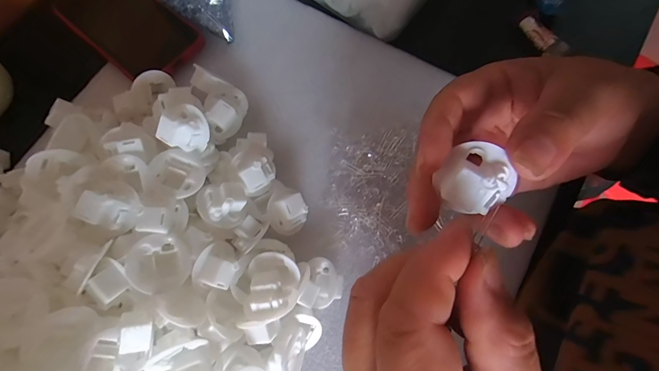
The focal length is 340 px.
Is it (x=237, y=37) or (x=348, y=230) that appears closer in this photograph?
(x=348, y=230)

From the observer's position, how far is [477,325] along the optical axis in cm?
10.7

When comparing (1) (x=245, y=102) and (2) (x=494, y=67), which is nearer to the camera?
(2) (x=494, y=67)

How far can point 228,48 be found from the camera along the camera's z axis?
0.947ft

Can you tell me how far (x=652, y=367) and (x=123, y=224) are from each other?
29.0 cm

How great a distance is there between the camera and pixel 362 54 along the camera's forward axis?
29.3 centimetres

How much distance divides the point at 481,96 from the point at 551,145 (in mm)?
39

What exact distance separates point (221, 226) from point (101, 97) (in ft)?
0.54

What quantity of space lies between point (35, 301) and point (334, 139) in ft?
0.67

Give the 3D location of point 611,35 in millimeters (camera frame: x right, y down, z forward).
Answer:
(284, -151, 338)

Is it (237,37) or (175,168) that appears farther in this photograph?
(237,37)

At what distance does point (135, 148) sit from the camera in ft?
0.69

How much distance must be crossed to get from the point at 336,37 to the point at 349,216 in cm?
16.4

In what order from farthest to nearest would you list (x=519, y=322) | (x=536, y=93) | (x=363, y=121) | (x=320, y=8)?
(x=320, y=8), (x=363, y=121), (x=536, y=93), (x=519, y=322)

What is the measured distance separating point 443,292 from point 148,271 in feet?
0.53

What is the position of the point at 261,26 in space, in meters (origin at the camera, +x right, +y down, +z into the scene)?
(-0.061, -0.143, 0.301)

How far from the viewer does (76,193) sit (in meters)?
0.19

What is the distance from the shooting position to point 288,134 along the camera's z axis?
272mm

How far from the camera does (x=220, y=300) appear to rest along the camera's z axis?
0.698ft

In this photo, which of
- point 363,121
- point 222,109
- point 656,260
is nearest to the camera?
point 656,260

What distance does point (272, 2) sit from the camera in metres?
0.31

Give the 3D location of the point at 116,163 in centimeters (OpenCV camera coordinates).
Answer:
(-13.1, -1.3, 20.7)

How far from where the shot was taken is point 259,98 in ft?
0.92
